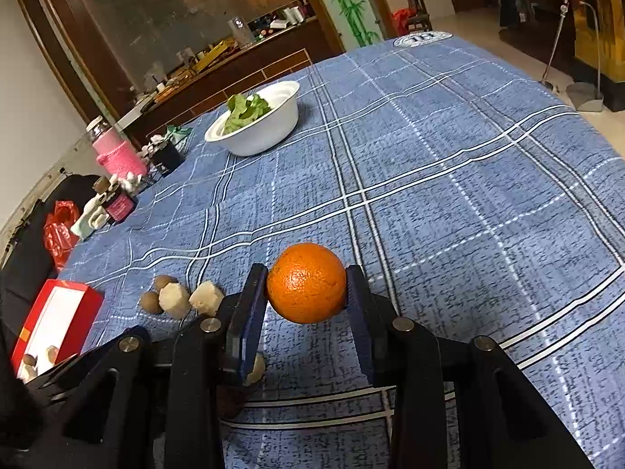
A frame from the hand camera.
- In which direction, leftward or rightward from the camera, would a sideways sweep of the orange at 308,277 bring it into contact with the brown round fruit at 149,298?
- Leftward.
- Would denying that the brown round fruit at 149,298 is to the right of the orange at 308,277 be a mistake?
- No.
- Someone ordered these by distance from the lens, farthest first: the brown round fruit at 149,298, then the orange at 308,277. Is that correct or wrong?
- Correct.
